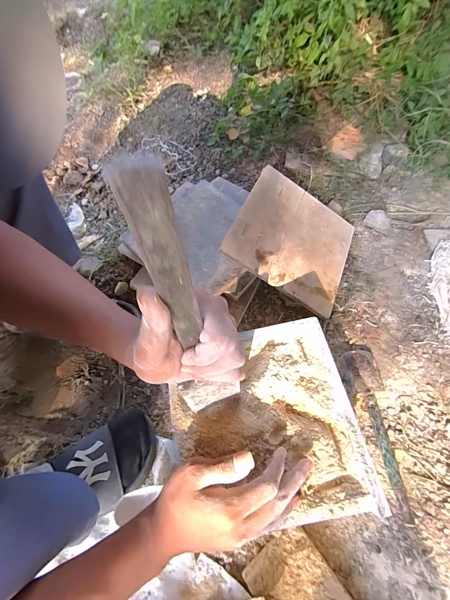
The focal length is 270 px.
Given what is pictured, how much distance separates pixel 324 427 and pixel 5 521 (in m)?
0.335

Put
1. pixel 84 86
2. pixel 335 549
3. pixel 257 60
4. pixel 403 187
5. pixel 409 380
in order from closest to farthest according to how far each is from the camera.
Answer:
pixel 335 549 → pixel 409 380 → pixel 403 187 → pixel 257 60 → pixel 84 86

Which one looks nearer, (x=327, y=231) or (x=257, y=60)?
(x=327, y=231)

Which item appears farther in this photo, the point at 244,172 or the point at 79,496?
the point at 244,172

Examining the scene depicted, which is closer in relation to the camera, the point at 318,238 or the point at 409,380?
the point at 409,380

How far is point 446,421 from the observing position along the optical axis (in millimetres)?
451

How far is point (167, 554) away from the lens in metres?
0.267

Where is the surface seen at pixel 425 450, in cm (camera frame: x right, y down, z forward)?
(31.2, 23.3, 43.3)

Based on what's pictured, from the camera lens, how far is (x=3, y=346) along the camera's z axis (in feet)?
1.758

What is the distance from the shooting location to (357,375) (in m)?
0.480

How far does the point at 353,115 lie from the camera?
2.426ft

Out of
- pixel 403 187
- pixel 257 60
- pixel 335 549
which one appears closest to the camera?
pixel 335 549

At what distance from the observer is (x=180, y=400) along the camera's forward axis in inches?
14.60

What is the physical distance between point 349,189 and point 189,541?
739mm

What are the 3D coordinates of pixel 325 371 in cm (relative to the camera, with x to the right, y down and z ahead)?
(13.5, 9.4, 36.8)

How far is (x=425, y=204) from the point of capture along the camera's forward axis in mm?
646

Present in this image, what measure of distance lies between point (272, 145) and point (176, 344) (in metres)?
0.726

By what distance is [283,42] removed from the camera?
755 millimetres

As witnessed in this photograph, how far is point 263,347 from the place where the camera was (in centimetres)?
39.8

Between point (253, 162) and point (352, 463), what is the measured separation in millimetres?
716

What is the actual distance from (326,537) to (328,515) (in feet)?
0.489

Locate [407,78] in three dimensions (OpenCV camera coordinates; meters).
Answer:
(0.485, -0.590, 0.709)

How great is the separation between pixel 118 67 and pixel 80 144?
336 mm
